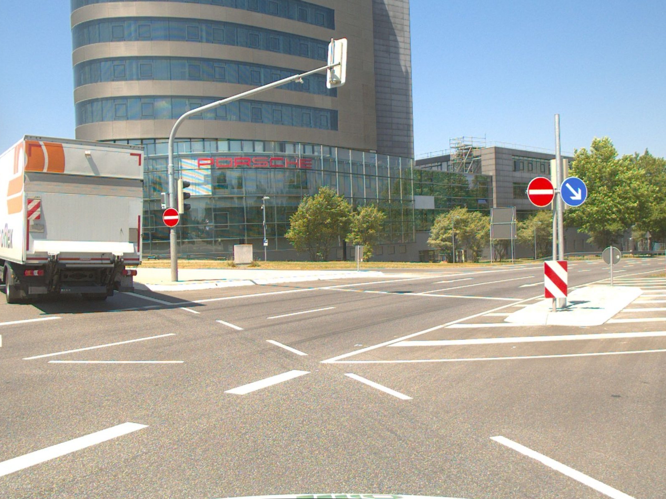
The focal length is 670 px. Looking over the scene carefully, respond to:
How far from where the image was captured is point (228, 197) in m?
54.7

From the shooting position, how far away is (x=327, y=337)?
37.8 ft

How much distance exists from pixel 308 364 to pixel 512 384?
105 inches

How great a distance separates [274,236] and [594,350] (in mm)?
46915

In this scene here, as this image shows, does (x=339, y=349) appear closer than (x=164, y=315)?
Yes

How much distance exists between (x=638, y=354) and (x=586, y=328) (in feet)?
11.1

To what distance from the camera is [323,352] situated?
32.6ft

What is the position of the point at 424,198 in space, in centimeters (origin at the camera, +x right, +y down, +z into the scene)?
(1035, -543, 7619)

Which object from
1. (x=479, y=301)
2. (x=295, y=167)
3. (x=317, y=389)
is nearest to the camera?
(x=317, y=389)

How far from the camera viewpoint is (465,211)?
70.0m

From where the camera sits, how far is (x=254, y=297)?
19.3m

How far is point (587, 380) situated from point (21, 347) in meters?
7.98

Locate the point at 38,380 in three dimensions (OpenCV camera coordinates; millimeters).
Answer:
(-3402, 1448, 7690)

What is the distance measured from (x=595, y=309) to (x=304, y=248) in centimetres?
3857

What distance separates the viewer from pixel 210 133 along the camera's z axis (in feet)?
211

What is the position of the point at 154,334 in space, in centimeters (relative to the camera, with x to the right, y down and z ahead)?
(-314, 142, 1174)

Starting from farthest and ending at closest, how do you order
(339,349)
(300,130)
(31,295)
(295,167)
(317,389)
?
(300,130)
(295,167)
(31,295)
(339,349)
(317,389)

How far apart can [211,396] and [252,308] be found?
940 cm

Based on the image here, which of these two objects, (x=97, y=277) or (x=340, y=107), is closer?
(x=97, y=277)

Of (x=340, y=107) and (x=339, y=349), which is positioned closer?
(x=339, y=349)

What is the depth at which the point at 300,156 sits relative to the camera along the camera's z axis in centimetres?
5715

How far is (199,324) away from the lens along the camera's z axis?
42.7ft

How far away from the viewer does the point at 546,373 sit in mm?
8325
